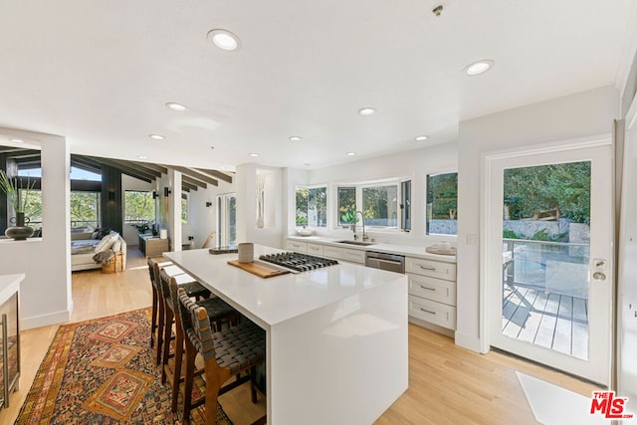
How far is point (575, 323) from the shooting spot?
2078 mm

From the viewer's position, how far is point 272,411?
1094mm

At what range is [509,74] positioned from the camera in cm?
164

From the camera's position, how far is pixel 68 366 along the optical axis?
7.13 feet

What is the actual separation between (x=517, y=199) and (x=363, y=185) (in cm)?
244

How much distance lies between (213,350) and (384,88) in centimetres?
199

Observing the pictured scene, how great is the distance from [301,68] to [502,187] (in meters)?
2.14

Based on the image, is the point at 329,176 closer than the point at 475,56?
No

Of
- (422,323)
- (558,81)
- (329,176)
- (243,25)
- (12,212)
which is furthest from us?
(12,212)

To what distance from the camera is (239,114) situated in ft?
7.74

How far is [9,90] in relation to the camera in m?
1.83

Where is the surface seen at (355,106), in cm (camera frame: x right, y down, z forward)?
(33, -92, 217)

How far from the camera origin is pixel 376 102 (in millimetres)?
2072

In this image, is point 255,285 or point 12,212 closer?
point 255,285

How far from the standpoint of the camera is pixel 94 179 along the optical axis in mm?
8977

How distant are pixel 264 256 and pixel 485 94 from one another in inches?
91.5

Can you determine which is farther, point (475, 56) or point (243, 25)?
point (475, 56)

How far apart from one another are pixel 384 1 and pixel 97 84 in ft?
6.45

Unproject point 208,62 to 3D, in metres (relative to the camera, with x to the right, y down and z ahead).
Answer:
(-0.67, -0.91, 1.50)

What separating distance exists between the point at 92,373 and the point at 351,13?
3.19m

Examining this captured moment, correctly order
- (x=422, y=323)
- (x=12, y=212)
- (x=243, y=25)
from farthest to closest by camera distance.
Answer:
(x=12, y=212) > (x=422, y=323) > (x=243, y=25)

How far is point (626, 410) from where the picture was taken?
1202mm

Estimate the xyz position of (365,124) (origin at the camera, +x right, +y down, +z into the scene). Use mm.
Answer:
(501, -929, 2633)
